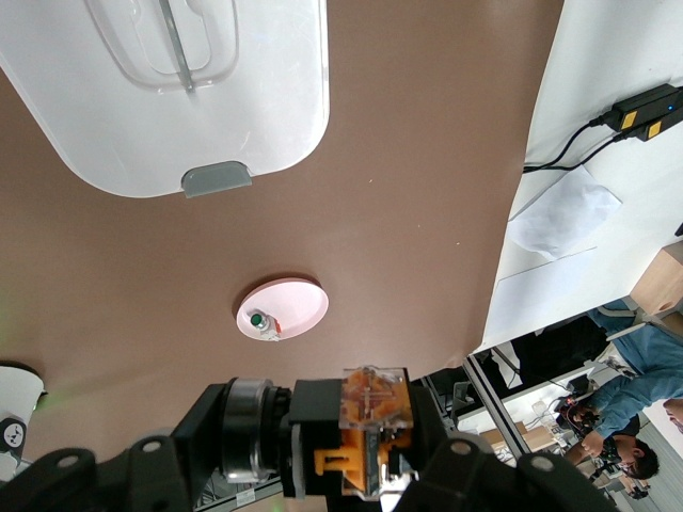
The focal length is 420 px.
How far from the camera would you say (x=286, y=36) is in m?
0.327

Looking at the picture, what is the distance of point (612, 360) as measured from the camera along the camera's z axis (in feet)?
6.938

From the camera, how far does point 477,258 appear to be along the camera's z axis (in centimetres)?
93.1

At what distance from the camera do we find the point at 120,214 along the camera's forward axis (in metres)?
0.568

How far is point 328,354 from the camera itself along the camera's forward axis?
103.2cm

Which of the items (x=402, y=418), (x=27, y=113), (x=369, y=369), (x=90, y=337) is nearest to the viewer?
(x=402, y=418)

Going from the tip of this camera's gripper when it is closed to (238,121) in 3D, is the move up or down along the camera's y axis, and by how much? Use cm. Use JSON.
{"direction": "up", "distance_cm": 18.5}

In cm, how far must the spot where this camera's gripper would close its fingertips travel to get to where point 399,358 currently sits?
105.6

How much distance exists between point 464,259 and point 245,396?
2.742 feet

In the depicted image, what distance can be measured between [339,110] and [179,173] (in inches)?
10.19

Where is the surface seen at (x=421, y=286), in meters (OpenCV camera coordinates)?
(0.173, 0.059, 0.940)

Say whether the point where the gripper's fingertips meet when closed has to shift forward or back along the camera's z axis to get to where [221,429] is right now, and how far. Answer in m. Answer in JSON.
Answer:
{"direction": "back", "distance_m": 0.029}

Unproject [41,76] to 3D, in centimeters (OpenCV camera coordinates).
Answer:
(-22.0, -13.4, 29.8)

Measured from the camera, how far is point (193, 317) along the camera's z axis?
30.35 inches

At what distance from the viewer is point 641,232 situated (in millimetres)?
1101

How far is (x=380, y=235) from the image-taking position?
30.31 inches

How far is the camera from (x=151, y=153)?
14.18 inches

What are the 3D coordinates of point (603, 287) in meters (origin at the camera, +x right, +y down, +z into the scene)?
(0.815, 0.085, 1.294)

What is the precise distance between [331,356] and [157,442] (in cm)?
95.5

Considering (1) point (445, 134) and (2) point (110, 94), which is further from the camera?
(1) point (445, 134)

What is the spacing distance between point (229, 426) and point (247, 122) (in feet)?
0.973

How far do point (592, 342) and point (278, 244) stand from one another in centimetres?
205.2

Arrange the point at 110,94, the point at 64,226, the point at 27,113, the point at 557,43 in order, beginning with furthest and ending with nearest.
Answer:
the point at 557,43
the point at 64,226
the point at 27,113
the point at 110,94

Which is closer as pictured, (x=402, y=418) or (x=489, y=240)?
(x=402, y=418)

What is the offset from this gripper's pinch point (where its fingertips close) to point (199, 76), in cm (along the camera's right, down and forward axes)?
(-10.6, -20.9, 16.3)

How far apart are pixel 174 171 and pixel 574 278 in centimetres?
115.3

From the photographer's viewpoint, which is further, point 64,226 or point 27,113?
point 64,226
